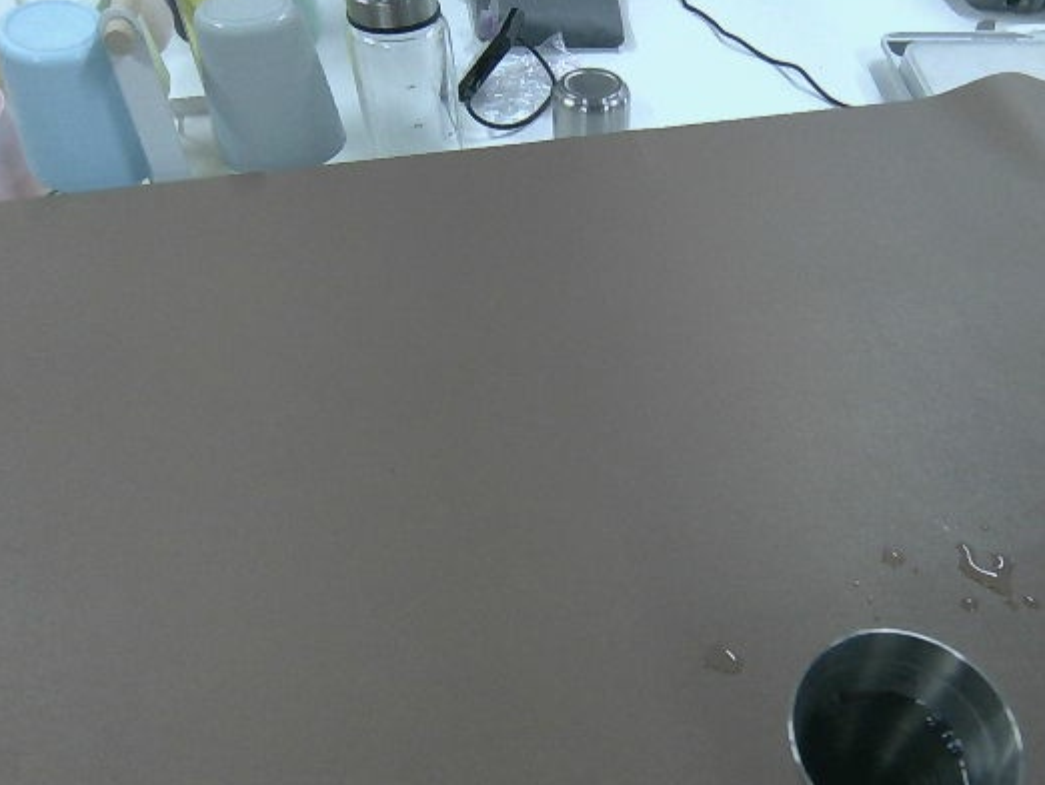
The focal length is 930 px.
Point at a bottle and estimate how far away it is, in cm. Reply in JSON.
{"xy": [401, 43], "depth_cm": 51.6}
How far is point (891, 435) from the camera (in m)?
0.393
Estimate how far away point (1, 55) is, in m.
0.470
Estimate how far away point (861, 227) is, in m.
0.485
